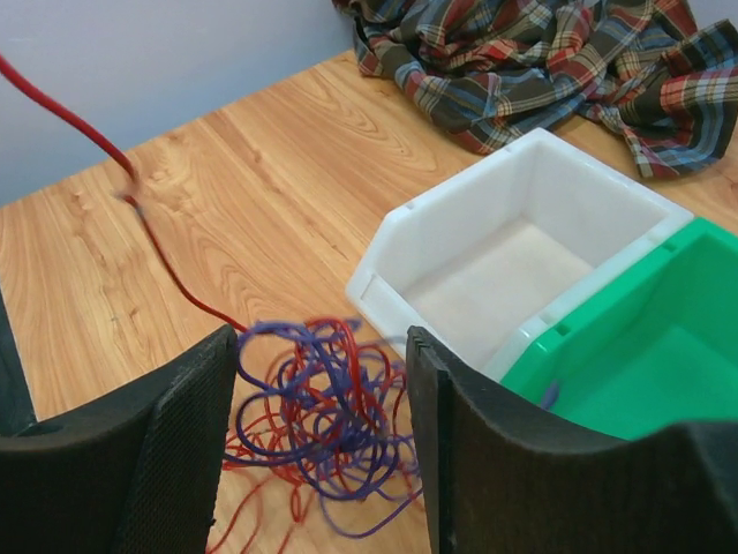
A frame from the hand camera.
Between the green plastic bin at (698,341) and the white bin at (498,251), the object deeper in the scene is the white bin.
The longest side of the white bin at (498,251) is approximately 18 centimeters.
